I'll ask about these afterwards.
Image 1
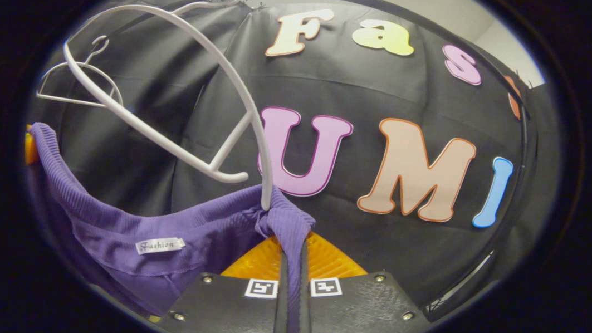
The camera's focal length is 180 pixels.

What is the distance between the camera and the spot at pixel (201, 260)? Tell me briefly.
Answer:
13.7 centimetres.
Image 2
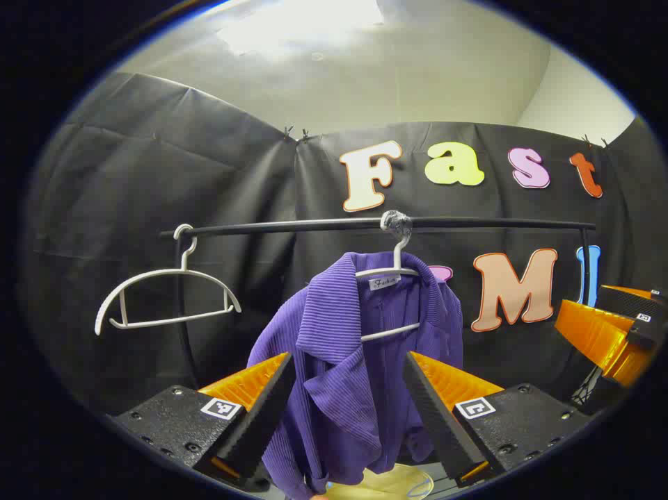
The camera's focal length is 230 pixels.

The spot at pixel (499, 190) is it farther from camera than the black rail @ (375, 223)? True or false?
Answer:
true
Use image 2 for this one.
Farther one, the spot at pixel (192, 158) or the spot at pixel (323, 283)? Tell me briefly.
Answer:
The spot at pixel (192, 158), by depth.
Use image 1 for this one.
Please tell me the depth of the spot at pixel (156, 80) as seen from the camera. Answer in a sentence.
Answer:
The spot at pixel (156, 80) sits about 41.6 centimetres away.
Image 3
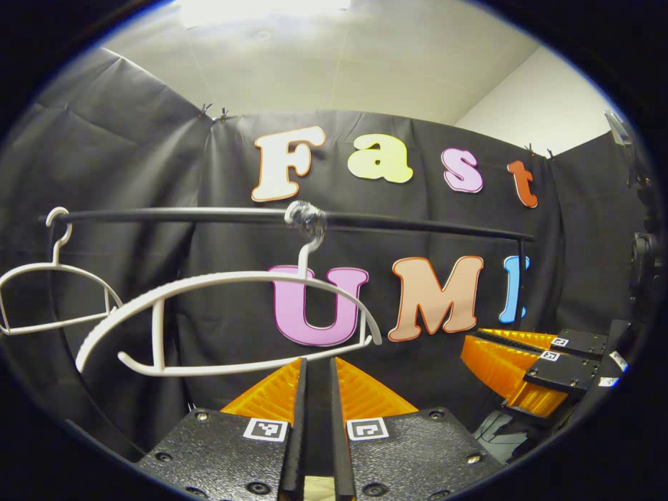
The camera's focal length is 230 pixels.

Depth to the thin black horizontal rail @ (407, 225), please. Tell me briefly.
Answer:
About 26.9 centimetres.
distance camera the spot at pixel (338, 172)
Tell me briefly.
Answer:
Close to 73.6 centimetres.
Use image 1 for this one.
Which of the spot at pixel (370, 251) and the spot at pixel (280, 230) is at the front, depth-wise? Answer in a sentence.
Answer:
The spot at pixel (280, 230) is the nearer one.
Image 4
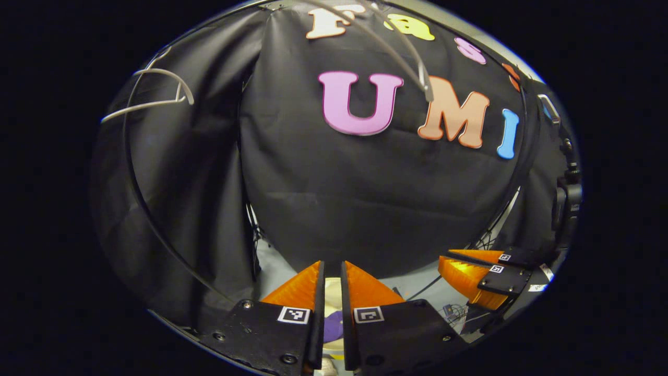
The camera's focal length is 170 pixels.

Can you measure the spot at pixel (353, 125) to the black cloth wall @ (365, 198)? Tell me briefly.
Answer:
Roughly 32.7 centimetres in a straight line.
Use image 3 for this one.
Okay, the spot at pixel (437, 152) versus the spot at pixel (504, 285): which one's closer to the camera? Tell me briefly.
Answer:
Closer: the spot at pixel (504, 285)
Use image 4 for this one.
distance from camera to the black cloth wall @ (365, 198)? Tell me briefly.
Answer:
Depth: 66.4 centimetres.
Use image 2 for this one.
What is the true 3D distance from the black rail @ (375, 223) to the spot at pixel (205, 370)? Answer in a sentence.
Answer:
It comes to 68.4 centimetres.
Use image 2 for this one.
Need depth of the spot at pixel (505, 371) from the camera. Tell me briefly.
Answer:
Estimated at 48.9 centimetres.
